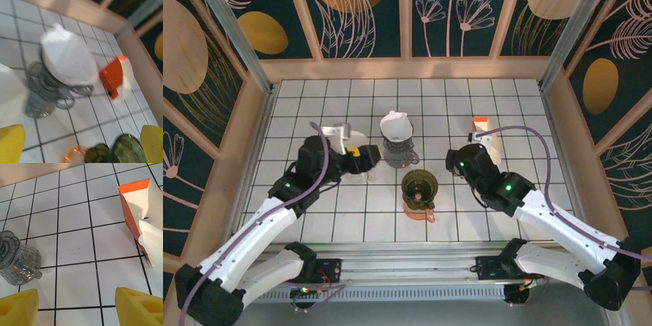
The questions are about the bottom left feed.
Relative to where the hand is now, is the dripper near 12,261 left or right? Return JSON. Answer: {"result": "left"}
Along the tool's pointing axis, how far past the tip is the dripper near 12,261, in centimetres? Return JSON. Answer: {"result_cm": 15.2}
